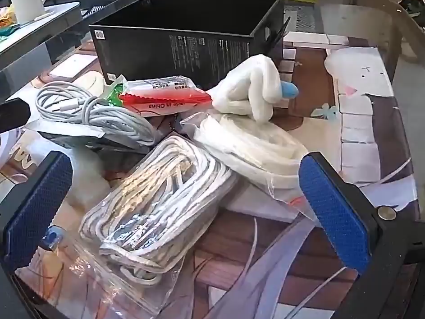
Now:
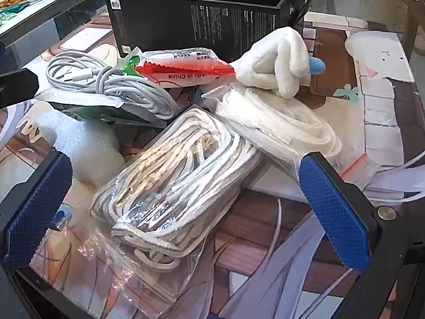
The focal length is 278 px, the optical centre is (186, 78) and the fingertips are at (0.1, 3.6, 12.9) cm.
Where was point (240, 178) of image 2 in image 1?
[216, 200]
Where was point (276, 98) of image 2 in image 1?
[251, 122]
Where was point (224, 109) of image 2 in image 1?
[201, 135]
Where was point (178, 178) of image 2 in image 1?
[159, 201]
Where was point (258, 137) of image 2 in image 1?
[232, 161]
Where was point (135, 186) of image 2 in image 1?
[119, 209]
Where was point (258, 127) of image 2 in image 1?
[233, 151]
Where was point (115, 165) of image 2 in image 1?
[101, 190]
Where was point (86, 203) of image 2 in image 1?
[75, 226]
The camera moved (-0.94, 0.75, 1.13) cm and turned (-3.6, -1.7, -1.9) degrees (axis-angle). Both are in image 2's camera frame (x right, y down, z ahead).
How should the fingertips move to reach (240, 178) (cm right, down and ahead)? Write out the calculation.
Same point in image 1: (216, 200)
Lens distortion: noticeable, but triangulation still works here
With the camera's turn undone = (216, 200) rotated by (3.6, 1.7, 1.9) degrees = (220, 181)
Disparity in x = 220 − 240 = -20 px
Pixels from centre = 220 − 186 = 34 px
Depth = (focal length × move right − pixels from centre × move ahead) ÷ disparity = (278 × (-0.94) − 34 × 1.13) ÷ (-20) = (-261.32 − 38.42) ÷ (-20) = -299.74 ÷ (-20) = 15.0 cm
Right of the camera ≈ 3.1 cm
Down from the camera ≈ 5.7 cm
Offset = (right, down, depth) − fingertips = (3.1, 5.7, 15.0) − (0.1, 3.6, 12.9) = (3.0, 2.1, 2.1) cm
Between the fingers? no
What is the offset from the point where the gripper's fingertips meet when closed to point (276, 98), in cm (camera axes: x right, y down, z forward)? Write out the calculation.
Same point in image 1: (251, 122)
Lens distortion: too large to triangulate
Estimated depth ≈ 17.5 cm
Right of the camera ≈ 5.9 cm
Down from the camera ≈ 1.3 cm
Offset = (right, down, depth) − fingertips = (5.9, 1.3, 17.5) − (0.1, 3.6, 12.9) = (5.8, -2.3, 4.6) cm
Between the fingers? no
